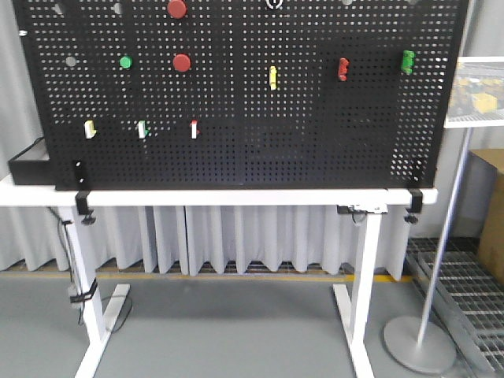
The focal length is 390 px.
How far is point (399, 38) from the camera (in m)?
0.873
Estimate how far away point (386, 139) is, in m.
0.969
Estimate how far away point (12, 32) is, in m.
1.526
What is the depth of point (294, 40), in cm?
87.4
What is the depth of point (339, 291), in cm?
188.8
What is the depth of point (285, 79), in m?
0.909
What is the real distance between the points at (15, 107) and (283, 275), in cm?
151.1
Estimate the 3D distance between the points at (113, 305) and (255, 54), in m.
1.431
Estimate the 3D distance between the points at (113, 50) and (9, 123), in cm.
116.9
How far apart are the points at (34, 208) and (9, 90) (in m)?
0.581
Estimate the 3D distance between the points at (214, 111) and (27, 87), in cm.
112.4
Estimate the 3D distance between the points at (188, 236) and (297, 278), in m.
0.605
